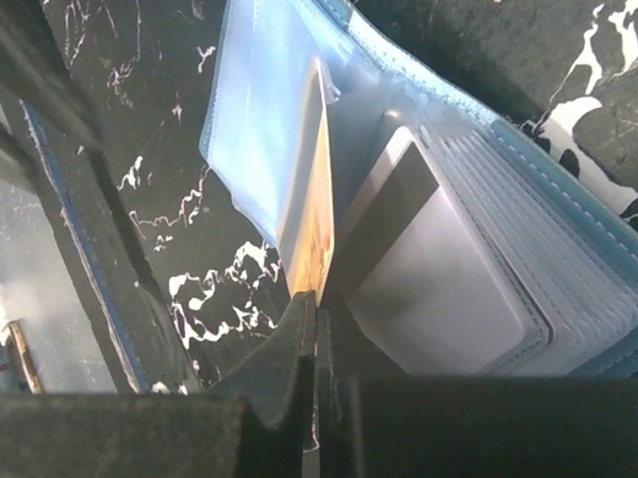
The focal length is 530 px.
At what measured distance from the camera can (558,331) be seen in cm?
9.8

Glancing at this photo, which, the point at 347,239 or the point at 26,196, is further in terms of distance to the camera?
the point at 26,196

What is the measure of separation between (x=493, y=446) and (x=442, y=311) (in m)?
0.087

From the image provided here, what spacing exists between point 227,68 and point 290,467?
0.157m

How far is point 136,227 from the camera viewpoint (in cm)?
30.7

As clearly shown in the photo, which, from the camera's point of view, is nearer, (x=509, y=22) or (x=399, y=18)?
(x=509, y=22)

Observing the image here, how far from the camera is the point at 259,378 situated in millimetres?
84

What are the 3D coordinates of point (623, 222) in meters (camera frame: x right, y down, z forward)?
(0.064, -0.003, 0.110)

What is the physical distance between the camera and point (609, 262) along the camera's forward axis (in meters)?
0.104

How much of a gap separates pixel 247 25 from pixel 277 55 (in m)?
0.018

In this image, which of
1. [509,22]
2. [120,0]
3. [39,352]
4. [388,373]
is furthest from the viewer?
[39,352]

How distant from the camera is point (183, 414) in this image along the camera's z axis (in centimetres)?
3.3

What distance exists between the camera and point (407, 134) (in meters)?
0.116

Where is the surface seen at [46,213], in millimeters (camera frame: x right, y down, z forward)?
(-219, -20, 428)

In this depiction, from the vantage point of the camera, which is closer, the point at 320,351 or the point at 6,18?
the point at 320,351

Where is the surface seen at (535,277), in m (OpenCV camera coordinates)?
(0.042, 0.007, 0.102)

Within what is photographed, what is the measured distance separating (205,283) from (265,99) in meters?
0.122

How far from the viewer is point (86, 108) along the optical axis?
14.2 cm

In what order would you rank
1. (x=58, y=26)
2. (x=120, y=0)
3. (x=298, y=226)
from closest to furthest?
(x=298, y=226), (x=120, y=0), (x=58, y=26)

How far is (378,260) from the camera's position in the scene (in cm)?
13.3

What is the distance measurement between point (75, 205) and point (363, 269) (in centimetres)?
30.8

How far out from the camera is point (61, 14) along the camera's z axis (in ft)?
0.987

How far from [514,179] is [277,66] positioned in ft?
0.267
